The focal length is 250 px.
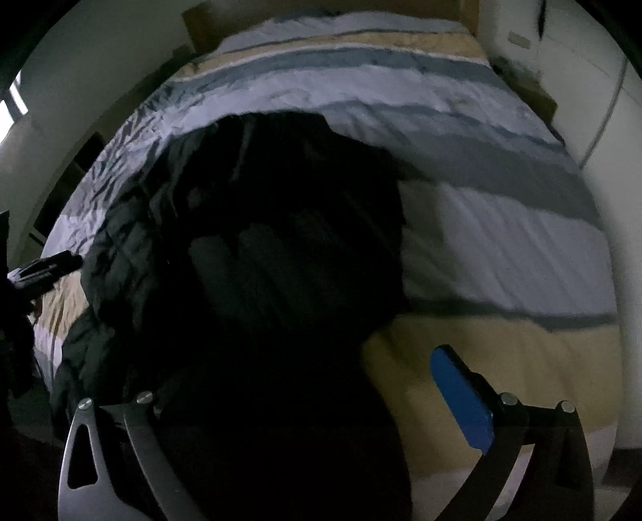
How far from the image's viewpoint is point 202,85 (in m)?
0.727

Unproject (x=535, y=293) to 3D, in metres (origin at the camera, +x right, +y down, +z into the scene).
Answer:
(0.274, 0.026, 0.240)

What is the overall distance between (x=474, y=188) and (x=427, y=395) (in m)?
0.300

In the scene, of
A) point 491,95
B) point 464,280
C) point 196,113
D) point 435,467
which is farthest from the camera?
point 196,113

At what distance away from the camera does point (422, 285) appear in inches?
10.45

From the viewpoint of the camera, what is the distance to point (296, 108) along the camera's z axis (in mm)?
482

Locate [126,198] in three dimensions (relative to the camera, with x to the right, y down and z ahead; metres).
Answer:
(-0.344, -0.130, 0.306)

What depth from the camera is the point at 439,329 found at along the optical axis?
0.794 ft

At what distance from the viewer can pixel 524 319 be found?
22.9 centimetres

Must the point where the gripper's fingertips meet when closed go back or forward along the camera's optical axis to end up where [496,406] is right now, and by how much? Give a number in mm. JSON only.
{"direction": "back", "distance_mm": 70}

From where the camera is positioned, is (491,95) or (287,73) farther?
(287,73)

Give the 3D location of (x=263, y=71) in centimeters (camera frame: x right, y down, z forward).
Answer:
(-23.3, -73.7, 65.7)

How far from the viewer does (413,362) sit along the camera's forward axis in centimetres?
23.2

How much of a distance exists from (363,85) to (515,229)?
1.685 feet

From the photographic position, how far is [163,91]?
0.788m

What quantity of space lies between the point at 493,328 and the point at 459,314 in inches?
1.90

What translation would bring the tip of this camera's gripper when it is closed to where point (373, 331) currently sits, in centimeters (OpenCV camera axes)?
(4.5, 2.2, 11.3)

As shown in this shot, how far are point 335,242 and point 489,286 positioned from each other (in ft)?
0.641

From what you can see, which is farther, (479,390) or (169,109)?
(169,109)

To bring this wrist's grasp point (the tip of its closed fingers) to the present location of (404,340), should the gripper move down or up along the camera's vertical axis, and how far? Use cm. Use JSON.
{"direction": "down", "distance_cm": 3.3}

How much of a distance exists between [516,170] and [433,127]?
0.596 ft

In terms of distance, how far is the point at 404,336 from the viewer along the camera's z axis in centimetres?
24.5

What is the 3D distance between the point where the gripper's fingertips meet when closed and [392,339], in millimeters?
137

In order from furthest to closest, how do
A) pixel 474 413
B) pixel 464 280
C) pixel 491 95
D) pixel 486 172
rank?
pixel 491 95
pixel 486 172
pixel 464 280
pixel 474 413

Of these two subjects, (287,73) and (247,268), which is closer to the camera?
(247,268)

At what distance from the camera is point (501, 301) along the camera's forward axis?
0.243 metres

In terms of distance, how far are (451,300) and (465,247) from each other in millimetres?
77
